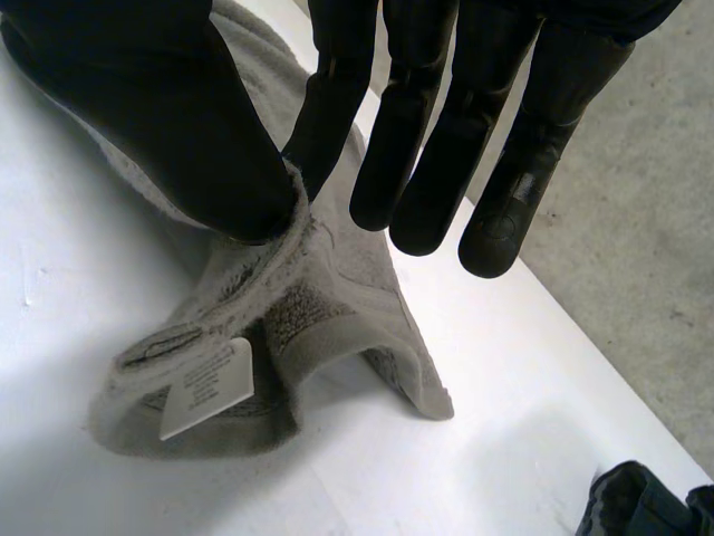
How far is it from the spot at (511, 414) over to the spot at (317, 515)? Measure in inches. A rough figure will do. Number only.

8

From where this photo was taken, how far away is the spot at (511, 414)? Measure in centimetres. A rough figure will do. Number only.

35

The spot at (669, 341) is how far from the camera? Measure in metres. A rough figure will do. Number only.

0.58

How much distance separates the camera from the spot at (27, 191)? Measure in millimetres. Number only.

208

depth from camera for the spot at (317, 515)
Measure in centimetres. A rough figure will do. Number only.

20

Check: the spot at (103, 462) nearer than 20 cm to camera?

Yes.

